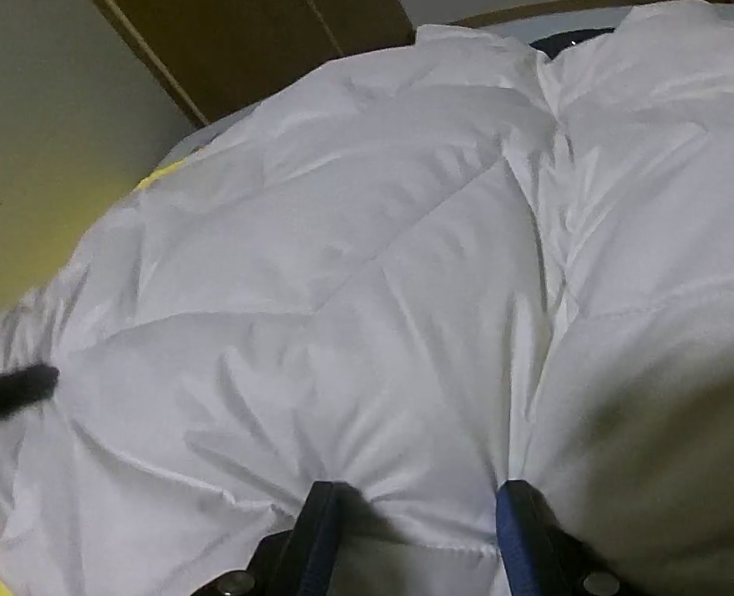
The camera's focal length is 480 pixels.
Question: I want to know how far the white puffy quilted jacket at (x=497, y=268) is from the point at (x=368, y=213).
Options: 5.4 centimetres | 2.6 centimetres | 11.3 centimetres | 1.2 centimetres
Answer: 5.4 centimetres

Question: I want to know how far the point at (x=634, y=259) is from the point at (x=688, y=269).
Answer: 1.5 centimetres

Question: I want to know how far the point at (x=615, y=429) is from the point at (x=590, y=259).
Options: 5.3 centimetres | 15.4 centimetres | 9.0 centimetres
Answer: 5.3 centimetres

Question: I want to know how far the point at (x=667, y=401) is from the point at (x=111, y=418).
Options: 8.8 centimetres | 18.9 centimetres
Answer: 18.9 centimetres

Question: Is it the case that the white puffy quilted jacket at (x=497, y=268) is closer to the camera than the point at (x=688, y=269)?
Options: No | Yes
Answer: No

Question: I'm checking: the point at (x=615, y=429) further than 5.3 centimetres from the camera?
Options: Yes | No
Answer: Yes

